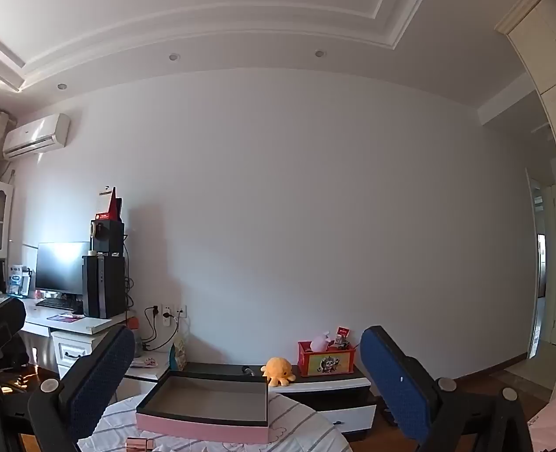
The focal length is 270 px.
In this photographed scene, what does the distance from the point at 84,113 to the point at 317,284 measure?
2364 mm

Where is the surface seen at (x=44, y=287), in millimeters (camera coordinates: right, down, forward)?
(-1650, 400, 1346)

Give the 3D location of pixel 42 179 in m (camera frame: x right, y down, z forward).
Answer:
(-1.987, -0.467, 1.638)

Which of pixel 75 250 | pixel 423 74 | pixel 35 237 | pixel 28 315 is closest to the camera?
pixel 28 315

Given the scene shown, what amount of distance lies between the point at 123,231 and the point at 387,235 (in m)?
1.769

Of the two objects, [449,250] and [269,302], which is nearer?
[269,302]

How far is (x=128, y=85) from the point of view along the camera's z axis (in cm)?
182.6

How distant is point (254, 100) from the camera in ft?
6.136

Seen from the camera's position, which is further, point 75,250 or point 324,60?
point 324,60

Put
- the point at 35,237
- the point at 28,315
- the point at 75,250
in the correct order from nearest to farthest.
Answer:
the point at 28,315 < the point at 75,250 < the point at 35,237

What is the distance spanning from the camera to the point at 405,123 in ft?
6.411

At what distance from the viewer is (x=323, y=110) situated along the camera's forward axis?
1901 millimetres

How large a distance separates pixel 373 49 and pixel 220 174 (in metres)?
1.485

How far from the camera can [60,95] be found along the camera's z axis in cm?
168.0

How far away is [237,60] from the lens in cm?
180.1

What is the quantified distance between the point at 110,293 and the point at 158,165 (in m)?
0.926

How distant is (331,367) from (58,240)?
215.1cm

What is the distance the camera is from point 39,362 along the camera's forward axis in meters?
1.411

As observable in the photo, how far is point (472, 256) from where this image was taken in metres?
1.832

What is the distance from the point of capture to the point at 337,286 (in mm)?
1695

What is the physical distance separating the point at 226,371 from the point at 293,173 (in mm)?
1327

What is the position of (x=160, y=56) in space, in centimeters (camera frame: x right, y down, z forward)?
(-82.7, -131.3, 160.7)

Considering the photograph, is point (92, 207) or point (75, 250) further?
point (92, 207)
